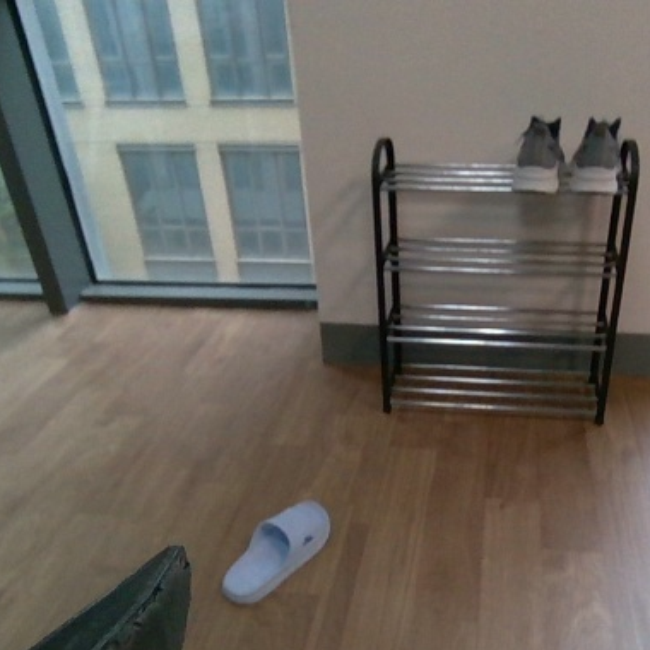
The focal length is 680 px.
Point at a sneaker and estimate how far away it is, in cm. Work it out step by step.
Location: (541, 158)
Edges: (537, 190), (542, 120)
Size in the image = √((542 − 537)² + (190 − 120)²) = 70 px
Real size ≈ 13.2 cm
Distance = focal length × real size ÷ size in the image = 680 × 13.2 ÷ 70 = 128.2 cm
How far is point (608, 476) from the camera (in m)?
1.307
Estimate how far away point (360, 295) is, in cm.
160.3
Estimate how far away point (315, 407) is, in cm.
154.2
